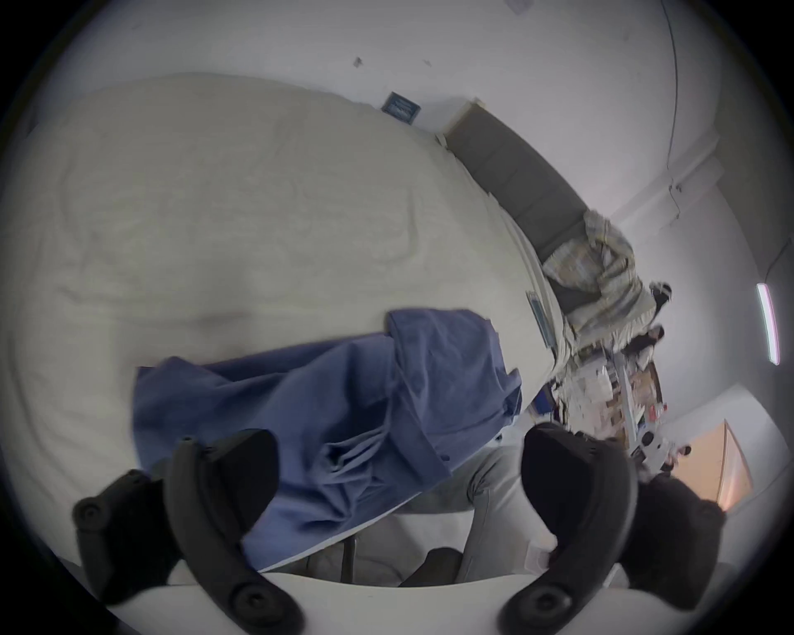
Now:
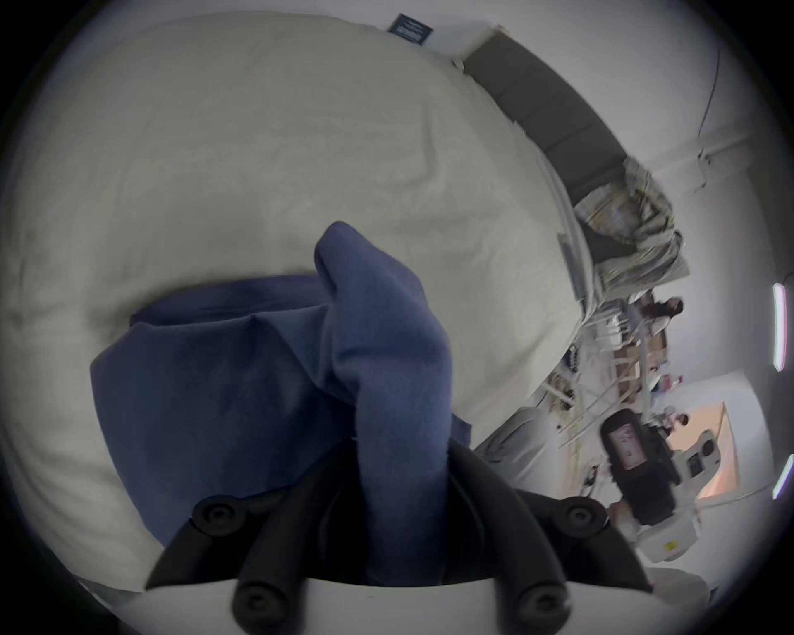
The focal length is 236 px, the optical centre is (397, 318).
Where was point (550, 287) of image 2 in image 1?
[517, 337]
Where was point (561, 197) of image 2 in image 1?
[530, 258]
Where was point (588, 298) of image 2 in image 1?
[559, 346]
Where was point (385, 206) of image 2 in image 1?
[379, 276]
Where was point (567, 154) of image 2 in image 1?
[535, 219]
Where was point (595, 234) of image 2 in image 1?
[563, 287]
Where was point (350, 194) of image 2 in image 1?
[355, 267]
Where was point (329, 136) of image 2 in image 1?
[340, 221]
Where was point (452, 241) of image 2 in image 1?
[429, 302]
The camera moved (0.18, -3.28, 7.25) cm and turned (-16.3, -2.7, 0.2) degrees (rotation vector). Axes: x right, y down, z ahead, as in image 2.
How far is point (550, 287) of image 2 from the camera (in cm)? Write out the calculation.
Same point in image 1: (517, 337)
Lens distortion: too large to triangulate
Estimated depth ≈ 35.7 cm
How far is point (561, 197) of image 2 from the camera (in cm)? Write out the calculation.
Same point in image 1: (530, 258)
Lens distortion: too large to triangulate
Estimated depth ≈ 51.2 cm
